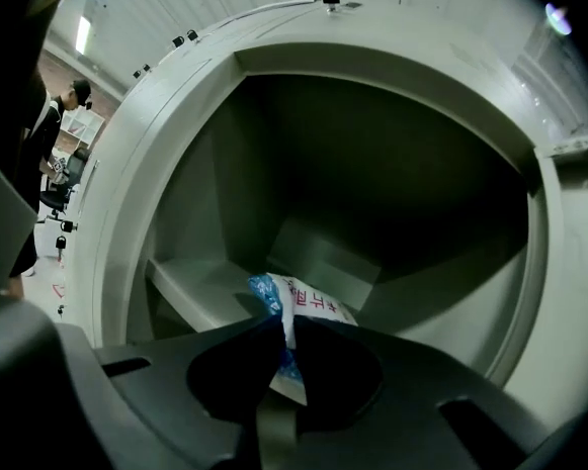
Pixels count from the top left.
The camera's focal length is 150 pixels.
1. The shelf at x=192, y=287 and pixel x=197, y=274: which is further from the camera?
The farther one is pixel x=197, y=274.
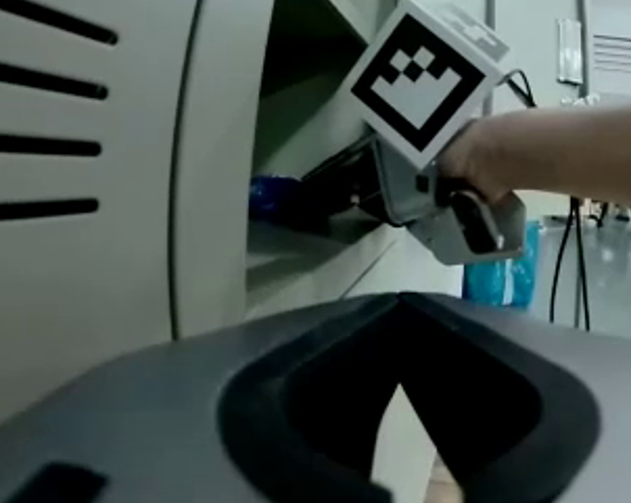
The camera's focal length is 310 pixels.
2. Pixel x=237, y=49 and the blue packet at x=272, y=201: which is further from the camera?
The farther one is the blue packet at x=272, y=201.
